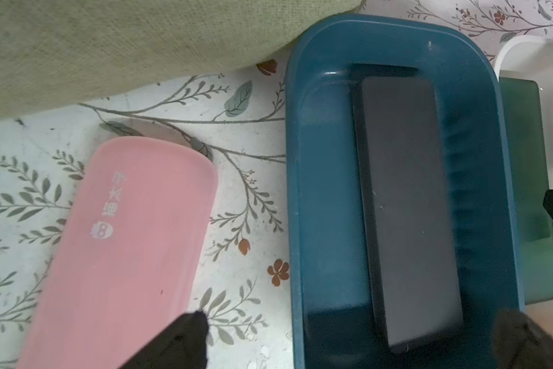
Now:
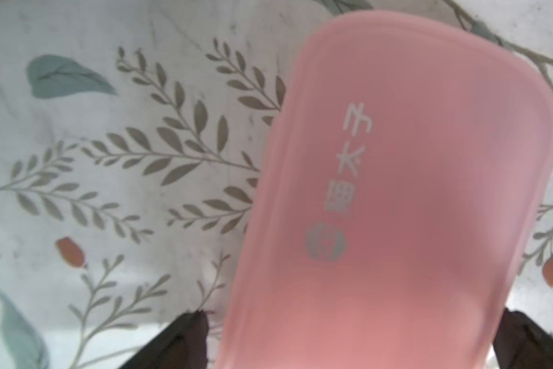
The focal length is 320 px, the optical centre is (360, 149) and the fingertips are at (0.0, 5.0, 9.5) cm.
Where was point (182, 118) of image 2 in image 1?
[35, 186]
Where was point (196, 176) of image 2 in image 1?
[40, 215]
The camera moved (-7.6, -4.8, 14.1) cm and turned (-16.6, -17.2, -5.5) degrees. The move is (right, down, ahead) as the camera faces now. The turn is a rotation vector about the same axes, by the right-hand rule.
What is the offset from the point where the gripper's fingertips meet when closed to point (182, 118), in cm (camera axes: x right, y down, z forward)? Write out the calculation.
Match in image 1: (35, 186)
Lens distortion: small, but non-square pixels can throw off triangulation
Depth ≈ 8.9 cm
Right of the camera = (x - centre x) × depth / focal length = (182 - 360) × 8.9 / 320 = -5.0 cm
Down from the camera = (y - centre y) × depth / focal length = (118 - 149) × 8.9 / 320 = -0.9 cm
Offset = (right, down, depth) - fingertips = (-5.0, -0.9, 8.9) - (0.0, 5.0, 9.5) = (-5.0, -5.9, -0.6) cm
Would closing now pinch that exact spot? no
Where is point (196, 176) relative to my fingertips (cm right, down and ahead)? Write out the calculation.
Match in image 1: (40, 215)
Lens distortion: small
With the camera's turn undone = (40, 215) rotated by (16.6, 17.2, 5.5) degrees = (192, 96)
Parallax in y = 96 - 176 = -80 px
Pixels from centre = 96 - 149 = -53 px
Depth = (focal length × move down - pixels from centre × move ahead) / parallax = (320 × (-4.8) - (-53) × 14.1) / (-80) = (-1536 - (-747.3)) / (-80) = -788.7 / (-80) = 9.9 cm
Right of the camera = (x - centre x) × depth / focal length = (196 - 360) × 9.9 / 320 = -5.1 cm
Down from the camera = (y - centre y) × depth / focal length = (176 - 149) × 9.9 / 320 = 0.8 cm
Offset = (right, down, depth) - fingertips = (-5.1, 0.8, 9.9) - (0.0, 5.0, 9.5) = (-5.1, -4.2, 0.4) cm
Would closing now pinch that exact spot? no
